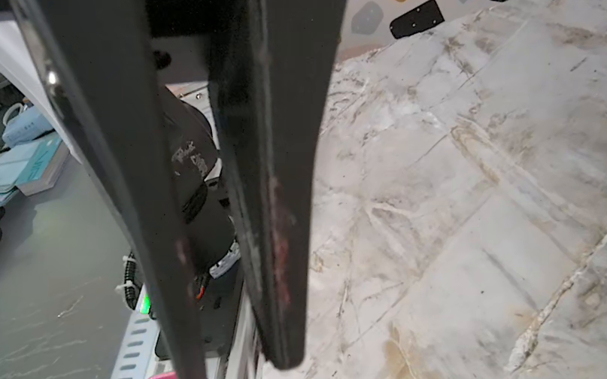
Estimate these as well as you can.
In camera coordinates, point column 131, row 88 has a depth of 0.08 metres.
Point column 107, row 137 lies at roughly 0.08 metres from the camera.
Between point column 331, row 368 and point column 601, row 341, the one closer to the camera is point column 601, row 341.
The range from the camera to point column 447, row 68 is 0.52 metres.
